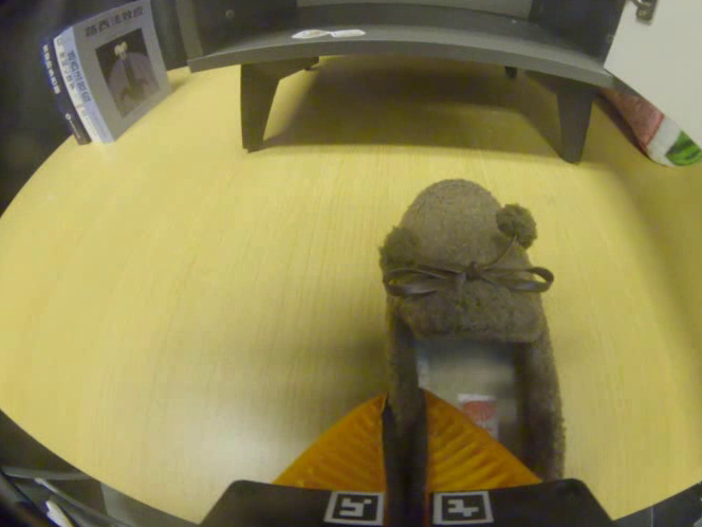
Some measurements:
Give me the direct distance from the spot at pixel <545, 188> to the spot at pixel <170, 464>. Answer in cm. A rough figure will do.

38 centimetres

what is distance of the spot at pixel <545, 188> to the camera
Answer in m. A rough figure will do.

0.26 metres

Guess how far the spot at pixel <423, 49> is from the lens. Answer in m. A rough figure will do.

0.20 metres

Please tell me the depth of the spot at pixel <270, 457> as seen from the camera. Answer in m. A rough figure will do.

0.17 metres

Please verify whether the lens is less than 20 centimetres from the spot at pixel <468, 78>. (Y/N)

N

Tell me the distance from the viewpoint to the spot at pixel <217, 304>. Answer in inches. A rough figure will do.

9 inches

